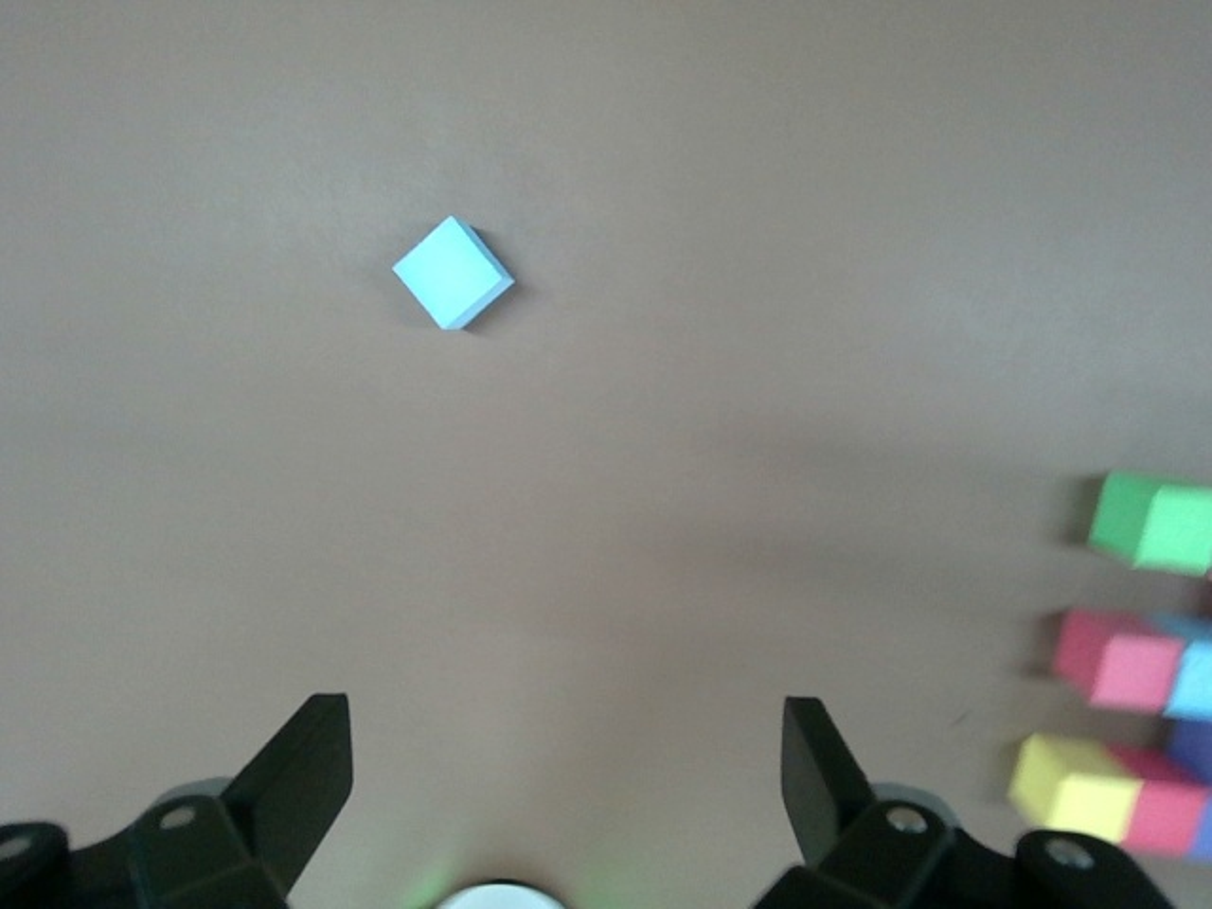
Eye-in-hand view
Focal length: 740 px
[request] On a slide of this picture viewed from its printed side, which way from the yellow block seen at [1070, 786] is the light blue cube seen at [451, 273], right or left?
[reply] Left
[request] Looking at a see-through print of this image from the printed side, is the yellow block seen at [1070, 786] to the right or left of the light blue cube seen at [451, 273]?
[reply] Right
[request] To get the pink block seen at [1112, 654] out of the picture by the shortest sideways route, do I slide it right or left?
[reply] Right
